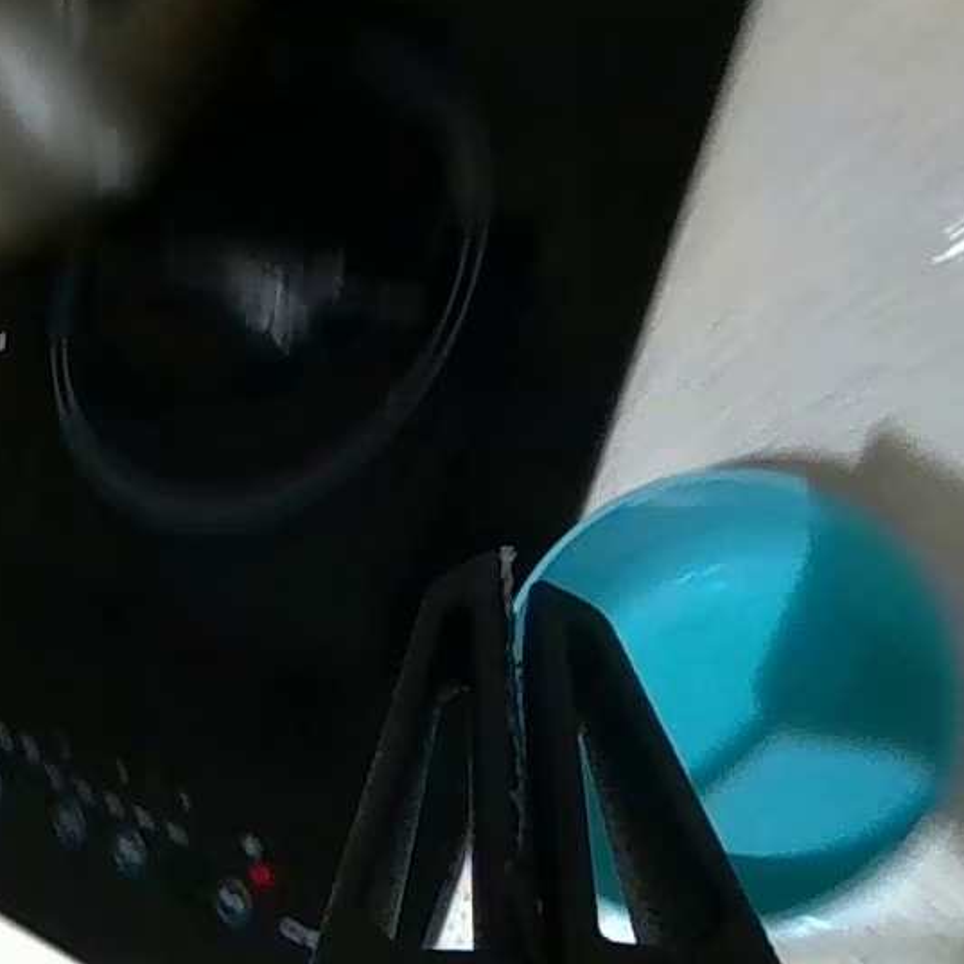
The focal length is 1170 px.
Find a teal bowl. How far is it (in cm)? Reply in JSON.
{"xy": [767, 681], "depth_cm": 30.1}
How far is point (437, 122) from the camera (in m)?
0.407
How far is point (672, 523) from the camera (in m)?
0.303
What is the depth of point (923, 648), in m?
0.274
